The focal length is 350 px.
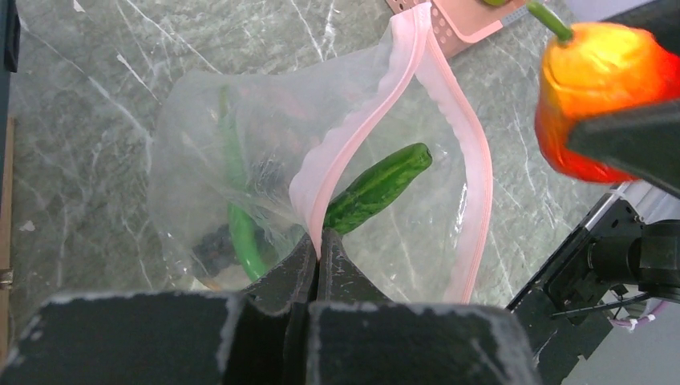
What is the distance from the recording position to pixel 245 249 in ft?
1.234

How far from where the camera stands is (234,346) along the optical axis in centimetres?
3.4

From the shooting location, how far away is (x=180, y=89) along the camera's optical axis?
0.404m

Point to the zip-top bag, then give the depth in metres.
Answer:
(192,144), 0.398 metres

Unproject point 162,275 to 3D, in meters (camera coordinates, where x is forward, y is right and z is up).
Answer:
(0.371, -0.190, -0.087)

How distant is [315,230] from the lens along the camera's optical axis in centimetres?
12.4

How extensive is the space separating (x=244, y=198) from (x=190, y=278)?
0.105 meters

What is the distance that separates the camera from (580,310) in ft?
1.522

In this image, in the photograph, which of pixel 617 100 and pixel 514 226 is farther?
pixel 514 226

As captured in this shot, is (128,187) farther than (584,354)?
No

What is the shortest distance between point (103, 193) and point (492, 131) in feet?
1.626

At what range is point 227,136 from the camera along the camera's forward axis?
0.402 metres

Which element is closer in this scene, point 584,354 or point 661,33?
point 661,33

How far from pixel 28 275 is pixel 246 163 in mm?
243

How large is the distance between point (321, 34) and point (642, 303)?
0.592 m

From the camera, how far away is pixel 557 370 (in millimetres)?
450

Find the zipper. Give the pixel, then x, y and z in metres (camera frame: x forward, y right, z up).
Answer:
(353, 136), at (0.129, 0.005, 0.021)

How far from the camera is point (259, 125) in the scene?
1.350 feet

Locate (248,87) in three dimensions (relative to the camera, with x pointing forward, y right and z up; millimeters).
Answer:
(420, -109, 130)
